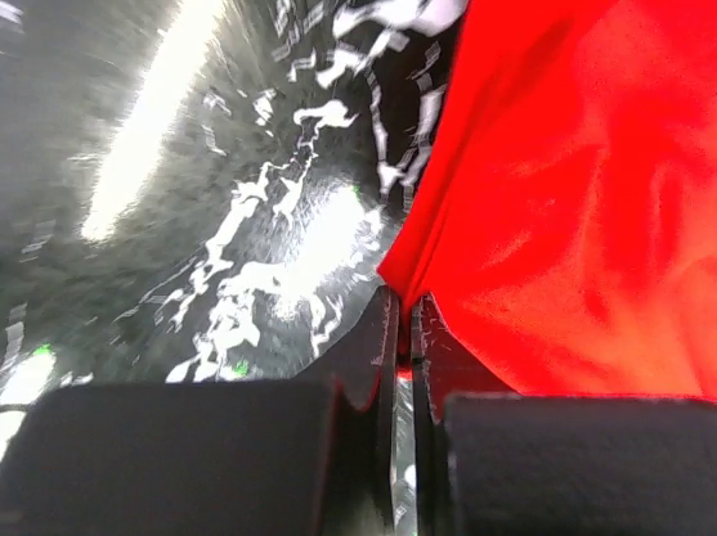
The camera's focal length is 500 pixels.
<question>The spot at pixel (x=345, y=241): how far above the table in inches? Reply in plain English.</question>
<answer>The spot at pixel (x=345, y=241) is 0 in above the table.</answer>
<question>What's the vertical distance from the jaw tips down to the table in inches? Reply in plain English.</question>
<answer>To bring its tips level with the table, the hand must descend 3 in.</answer>
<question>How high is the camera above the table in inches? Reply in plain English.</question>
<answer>The camera is 8 in above the table.</answer>
